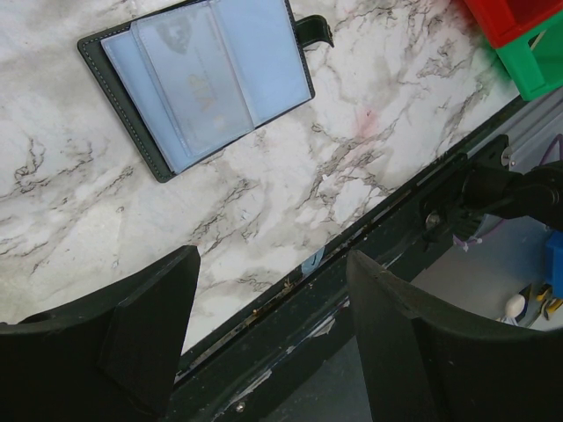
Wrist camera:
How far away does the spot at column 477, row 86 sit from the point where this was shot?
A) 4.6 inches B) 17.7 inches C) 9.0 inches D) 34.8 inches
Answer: B
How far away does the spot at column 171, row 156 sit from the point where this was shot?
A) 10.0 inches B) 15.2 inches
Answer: A
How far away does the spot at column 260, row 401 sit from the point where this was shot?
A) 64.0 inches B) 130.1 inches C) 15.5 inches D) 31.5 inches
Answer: C
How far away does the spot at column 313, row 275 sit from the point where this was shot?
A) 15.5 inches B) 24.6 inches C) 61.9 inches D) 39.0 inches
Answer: A
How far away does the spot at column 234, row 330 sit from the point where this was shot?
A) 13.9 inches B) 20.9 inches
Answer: A
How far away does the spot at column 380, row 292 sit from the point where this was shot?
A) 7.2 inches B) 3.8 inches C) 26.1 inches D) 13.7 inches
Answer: B
